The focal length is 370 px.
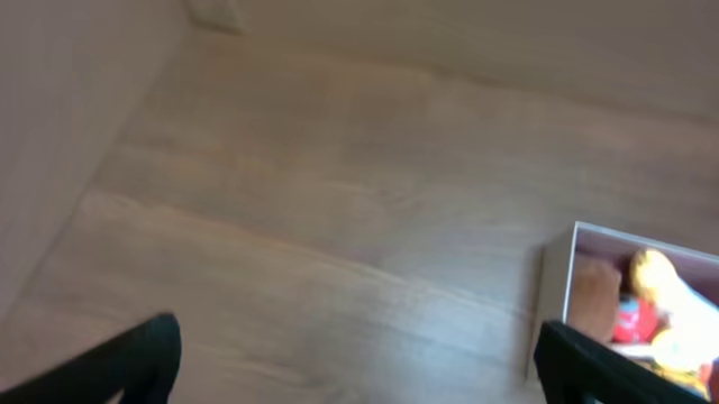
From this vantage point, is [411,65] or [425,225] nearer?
[425,225]

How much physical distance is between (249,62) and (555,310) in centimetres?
64.7

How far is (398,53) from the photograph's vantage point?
65.2cm

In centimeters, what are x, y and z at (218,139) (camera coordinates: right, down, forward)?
(-24.7, -11.0, 62.5)

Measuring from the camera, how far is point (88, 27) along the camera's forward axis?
0.550 meters

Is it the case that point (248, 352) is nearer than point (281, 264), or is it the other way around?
point (248, 352)

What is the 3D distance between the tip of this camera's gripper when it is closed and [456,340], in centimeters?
43.5

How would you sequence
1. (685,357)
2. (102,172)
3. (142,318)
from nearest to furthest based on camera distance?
(685,357) < (142,318) < (102,172)

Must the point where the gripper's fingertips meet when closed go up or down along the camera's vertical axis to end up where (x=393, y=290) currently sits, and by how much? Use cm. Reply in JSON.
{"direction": "down", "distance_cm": 8.8}

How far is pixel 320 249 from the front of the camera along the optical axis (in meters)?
0.540

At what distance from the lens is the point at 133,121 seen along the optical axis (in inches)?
25.53

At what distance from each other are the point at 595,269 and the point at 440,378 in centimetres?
23.2

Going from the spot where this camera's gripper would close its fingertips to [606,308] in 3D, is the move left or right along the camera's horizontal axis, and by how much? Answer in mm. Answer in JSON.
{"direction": "right", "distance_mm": 282}

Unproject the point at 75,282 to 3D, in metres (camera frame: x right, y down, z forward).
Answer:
(-0.427, 0.118, 0.538)

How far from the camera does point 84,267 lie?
1.795ft

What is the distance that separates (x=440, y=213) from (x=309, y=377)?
29.5 centimetres

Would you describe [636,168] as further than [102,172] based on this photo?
No

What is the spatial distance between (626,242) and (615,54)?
0.287m

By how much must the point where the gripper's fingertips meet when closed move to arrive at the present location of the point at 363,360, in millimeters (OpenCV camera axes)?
(3, 174, 384)

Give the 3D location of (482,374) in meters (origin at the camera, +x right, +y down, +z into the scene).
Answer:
(0.155, 0.220, 0.467)

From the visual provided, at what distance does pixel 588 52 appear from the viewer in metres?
0.540

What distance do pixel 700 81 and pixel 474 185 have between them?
35.6cm

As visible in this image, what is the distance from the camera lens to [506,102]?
627 mm

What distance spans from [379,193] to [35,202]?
1.704ft

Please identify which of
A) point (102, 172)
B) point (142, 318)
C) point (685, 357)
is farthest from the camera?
point (102, 172)

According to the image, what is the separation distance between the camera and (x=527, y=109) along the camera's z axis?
61.9 cm

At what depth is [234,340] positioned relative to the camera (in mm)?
496
